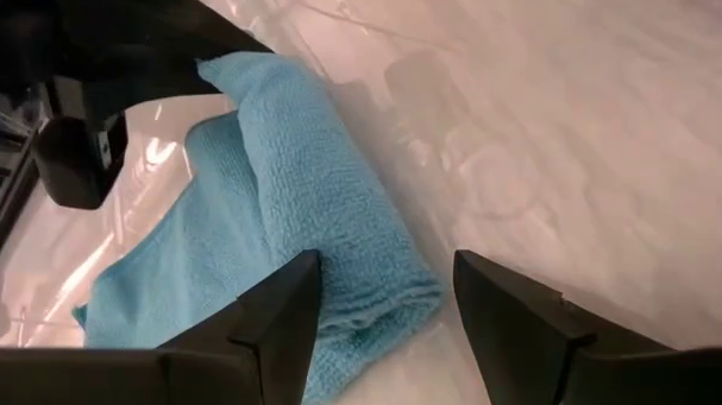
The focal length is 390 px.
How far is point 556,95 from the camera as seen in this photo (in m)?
0.119

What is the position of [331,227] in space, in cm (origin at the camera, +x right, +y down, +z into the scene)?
(-1.0, 0.8, 12.7)

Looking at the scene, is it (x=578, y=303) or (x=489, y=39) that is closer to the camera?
(x=578, y=303)

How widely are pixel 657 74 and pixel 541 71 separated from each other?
0.030 meters

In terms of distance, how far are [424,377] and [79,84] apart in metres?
0.179

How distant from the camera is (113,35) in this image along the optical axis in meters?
0.153

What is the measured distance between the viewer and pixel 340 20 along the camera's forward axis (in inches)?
7.63

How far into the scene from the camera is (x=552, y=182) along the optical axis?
11.4 centimetres

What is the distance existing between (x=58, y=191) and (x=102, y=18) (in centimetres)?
9.9

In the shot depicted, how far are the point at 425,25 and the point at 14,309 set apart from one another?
59.8 cm

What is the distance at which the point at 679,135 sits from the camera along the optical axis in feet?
0.318

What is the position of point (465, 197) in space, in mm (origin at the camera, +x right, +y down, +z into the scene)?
(35, -2, 131)

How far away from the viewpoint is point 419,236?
0.139 metres

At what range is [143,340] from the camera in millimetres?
215

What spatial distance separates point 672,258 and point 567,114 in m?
0.048

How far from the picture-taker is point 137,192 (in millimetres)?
306

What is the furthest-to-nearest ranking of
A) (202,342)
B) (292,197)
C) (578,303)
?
1. (292,197)
2. (578,303)
3. (202,342)

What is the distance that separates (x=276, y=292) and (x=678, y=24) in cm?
12.3

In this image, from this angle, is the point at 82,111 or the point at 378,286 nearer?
the point at 378,286

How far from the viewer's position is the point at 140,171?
310mm

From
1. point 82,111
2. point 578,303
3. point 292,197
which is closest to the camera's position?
point 578,303

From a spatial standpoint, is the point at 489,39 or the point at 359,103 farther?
the point at 359,103

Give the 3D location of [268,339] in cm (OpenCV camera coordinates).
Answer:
(-1.5, 2.1, 6.0)
